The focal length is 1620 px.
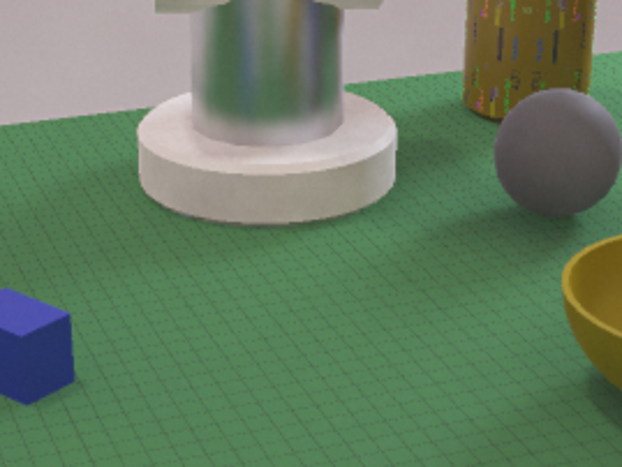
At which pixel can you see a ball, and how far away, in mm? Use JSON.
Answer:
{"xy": [558, 153], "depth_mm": 822}

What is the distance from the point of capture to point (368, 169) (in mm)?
859

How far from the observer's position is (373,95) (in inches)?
41.18

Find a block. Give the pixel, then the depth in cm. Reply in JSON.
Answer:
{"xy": [17, 345], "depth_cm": 66.3}

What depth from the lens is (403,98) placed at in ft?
3.418

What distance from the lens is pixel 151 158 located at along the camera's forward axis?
86.5 cm

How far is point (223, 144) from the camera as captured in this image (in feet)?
2.827
